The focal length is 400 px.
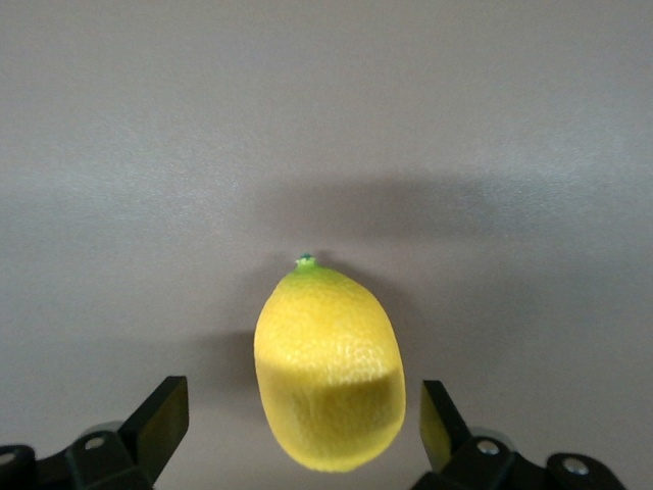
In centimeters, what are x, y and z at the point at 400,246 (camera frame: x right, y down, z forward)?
(3.5, -0.1, 19.7)

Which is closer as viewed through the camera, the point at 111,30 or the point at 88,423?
the point at 111,30

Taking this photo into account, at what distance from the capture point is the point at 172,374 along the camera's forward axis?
199 mm

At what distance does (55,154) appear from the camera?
0.18 m

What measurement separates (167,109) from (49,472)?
0.484ft

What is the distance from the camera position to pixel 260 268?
0.20 m

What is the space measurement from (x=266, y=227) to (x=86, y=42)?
0.12 metres

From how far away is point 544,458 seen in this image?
0.706 feet

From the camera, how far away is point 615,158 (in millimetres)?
196

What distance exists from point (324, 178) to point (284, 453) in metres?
0.14

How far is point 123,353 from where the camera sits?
0.20m

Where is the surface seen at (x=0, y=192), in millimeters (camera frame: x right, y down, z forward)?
(-155, -27, 184)

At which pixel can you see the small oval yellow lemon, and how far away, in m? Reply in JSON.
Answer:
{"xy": [330, 374], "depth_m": 0.146}

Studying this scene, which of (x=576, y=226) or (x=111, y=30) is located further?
(x=576, y=226)

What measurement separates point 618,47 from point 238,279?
216 millimetres

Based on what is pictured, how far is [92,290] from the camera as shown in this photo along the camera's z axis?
0.19 m

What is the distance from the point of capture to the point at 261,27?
0.18 m
